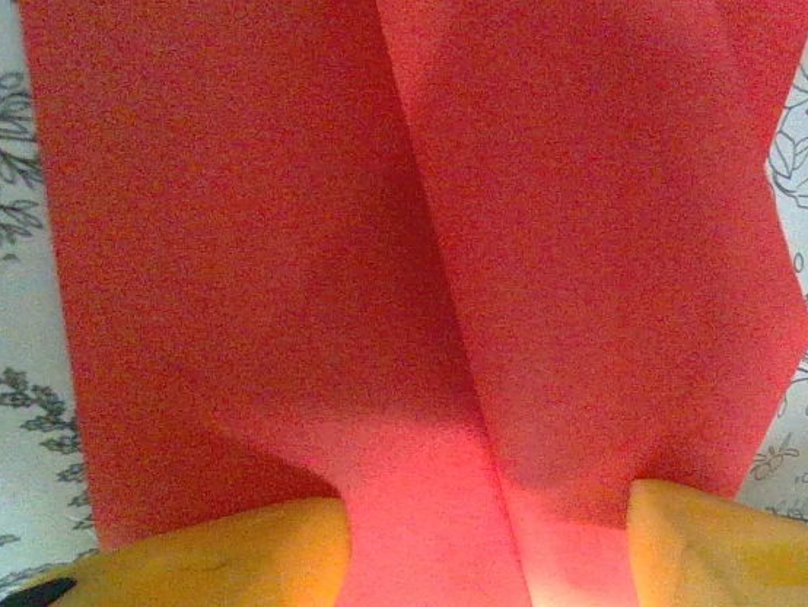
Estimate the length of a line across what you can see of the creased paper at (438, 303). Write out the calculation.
True span: about 11.0 cm
Edge pixels: (64, 303), (804, 303)
Span in the image = 804 - 64 = 740 px
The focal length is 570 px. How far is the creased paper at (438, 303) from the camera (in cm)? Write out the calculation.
Depth = focal length * true span / span in the image = 570 * 11.0 / 740 = 8.5 cm
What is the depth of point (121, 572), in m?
0.07
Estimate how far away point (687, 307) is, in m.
0.09
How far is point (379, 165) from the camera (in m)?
0.07
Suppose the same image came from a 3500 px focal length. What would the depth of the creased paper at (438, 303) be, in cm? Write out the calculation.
Depth = focal length * true span / span in the image = 3500 * 11.0 / 740 = 52.0 cm
